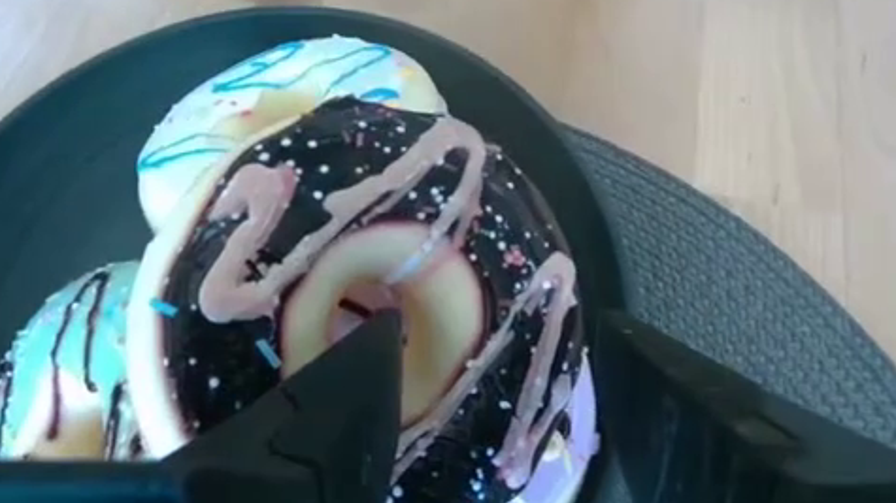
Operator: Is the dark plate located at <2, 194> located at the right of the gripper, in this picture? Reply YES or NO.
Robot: NO.
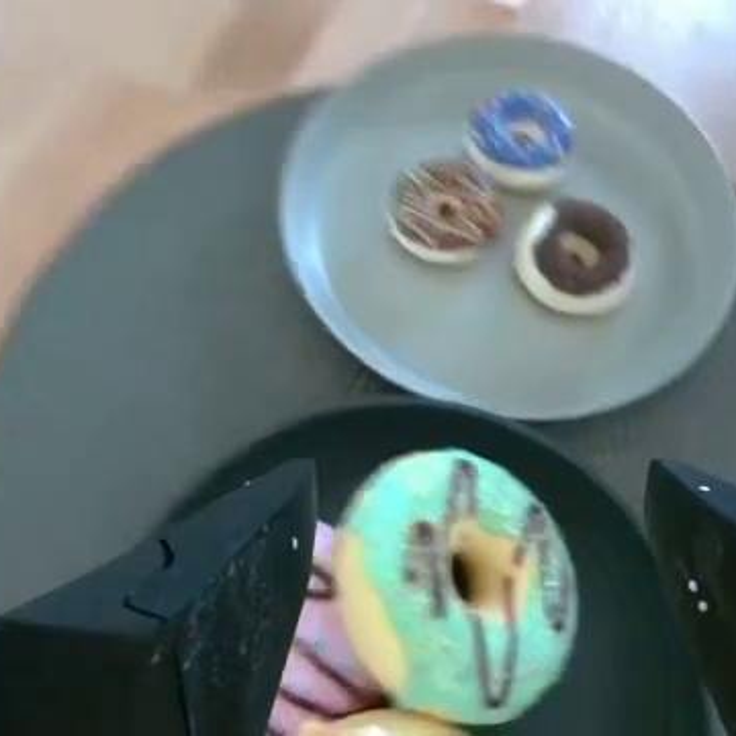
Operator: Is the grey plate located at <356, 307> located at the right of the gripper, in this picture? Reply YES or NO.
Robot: NO.
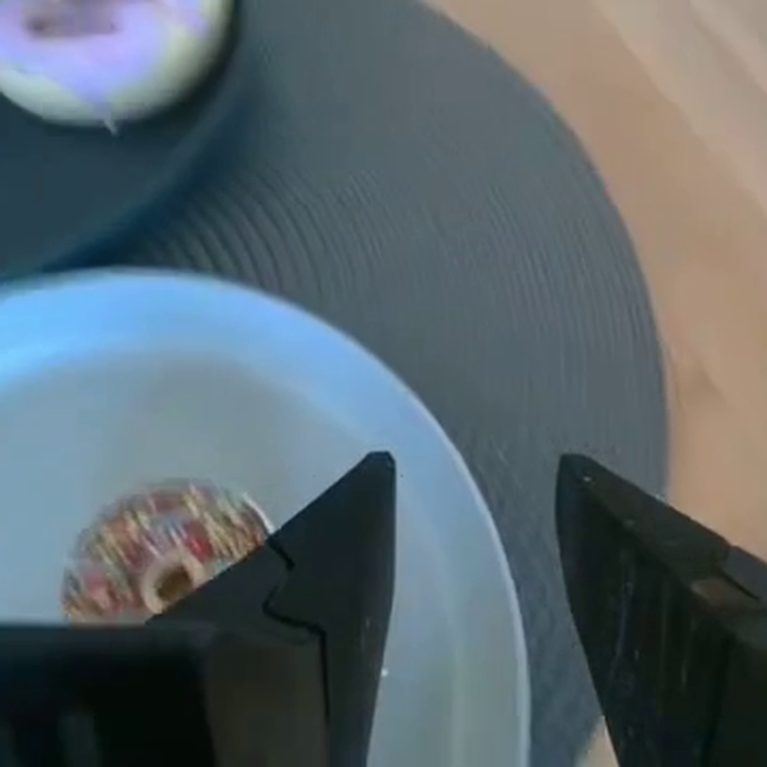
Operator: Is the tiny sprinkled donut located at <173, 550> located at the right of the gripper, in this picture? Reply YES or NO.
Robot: NO.
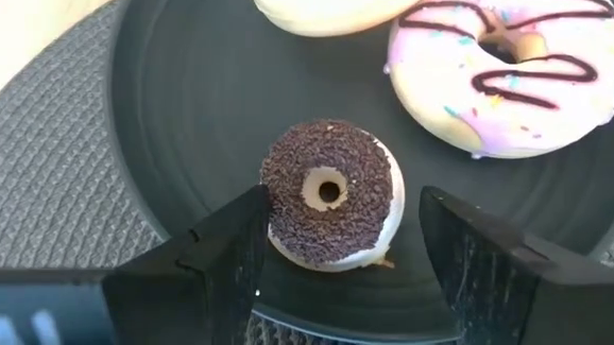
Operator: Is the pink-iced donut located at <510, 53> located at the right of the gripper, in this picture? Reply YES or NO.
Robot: YES.
